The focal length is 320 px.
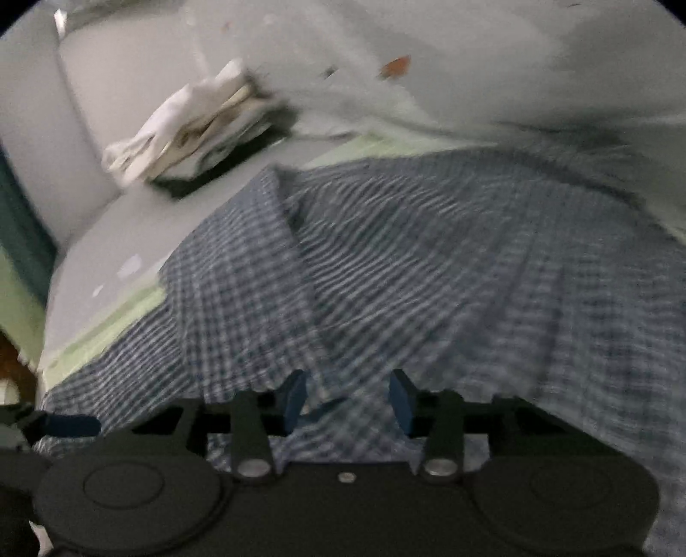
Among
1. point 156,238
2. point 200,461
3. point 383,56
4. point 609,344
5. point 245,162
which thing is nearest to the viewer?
point 200,461

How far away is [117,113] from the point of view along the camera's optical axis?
22.87 inches

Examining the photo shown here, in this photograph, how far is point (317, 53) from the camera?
38.2 centimetres

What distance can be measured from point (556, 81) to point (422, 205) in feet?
0.715

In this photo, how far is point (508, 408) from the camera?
78mm

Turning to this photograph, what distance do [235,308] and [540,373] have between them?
21.2cm

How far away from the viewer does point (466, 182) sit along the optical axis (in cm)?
29.8

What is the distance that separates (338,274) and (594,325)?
0.619 ft

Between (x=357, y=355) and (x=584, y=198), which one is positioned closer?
(x=357, y=355)

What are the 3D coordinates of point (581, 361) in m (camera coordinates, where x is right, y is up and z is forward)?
(0.137, -0.037, 0.151)

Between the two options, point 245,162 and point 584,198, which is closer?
point 584,198

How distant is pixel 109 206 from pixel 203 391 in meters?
0.796

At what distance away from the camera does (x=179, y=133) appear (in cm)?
46.2

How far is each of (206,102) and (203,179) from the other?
6.27 inches

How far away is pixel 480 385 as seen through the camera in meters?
0.153

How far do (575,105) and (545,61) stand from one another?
59mm

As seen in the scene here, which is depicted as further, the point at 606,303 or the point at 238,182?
the point at 238,182

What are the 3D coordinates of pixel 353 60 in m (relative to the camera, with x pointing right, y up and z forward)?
(0.005, 0.338, 0.361)

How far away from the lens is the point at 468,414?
0.083 m

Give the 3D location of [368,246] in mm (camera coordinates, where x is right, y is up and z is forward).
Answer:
(15, 43, 262)

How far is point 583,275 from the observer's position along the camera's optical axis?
0.618 feet

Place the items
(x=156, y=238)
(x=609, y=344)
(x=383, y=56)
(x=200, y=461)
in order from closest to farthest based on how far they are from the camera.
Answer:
(x=200, y=461) < (x=609, y=344) < (x=383, y=56) < (x=156, y=238)

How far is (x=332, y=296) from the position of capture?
22.7 centimetres
